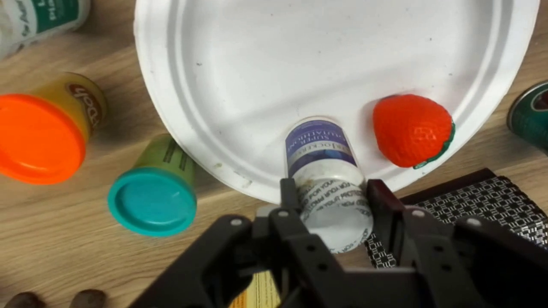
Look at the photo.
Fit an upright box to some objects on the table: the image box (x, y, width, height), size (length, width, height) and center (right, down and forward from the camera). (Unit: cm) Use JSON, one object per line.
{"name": "green can", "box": [108, 134, 89, 102], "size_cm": [4.8, 4.4, 5.8], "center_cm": [-7.2, 1.4, 20.7]}

